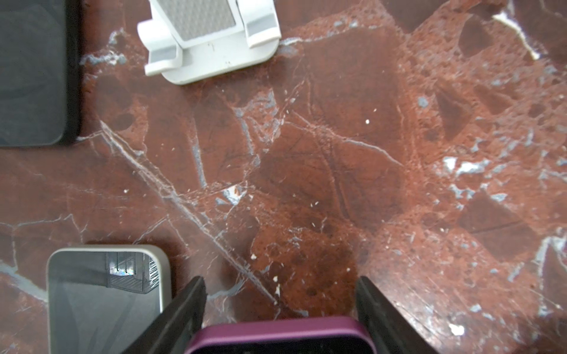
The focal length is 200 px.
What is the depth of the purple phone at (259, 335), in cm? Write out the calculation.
True span ≈ 6.4 cm
Edge pixels: (195, 335), (369, 335)
Span in the image = 369 − 195 = 174 px
Distance from the camera = focal length × true span ÷ span in the image = 200 × 6.4 ÷ 174 = 7.4 cm
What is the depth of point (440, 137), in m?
0.096
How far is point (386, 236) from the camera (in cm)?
9.7
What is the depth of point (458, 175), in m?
0.094
